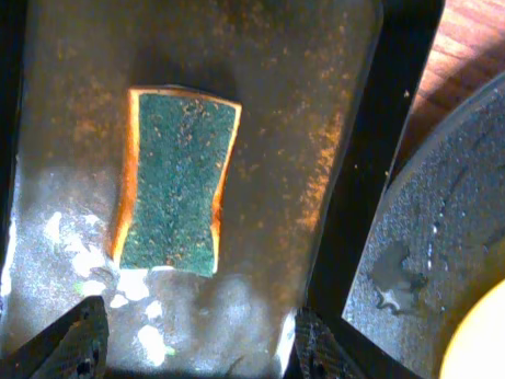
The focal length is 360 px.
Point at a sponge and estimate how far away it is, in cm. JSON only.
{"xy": [183, 122], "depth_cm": 16.3}
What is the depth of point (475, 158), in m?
0.213
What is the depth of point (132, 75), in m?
0.178
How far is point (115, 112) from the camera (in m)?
0.182
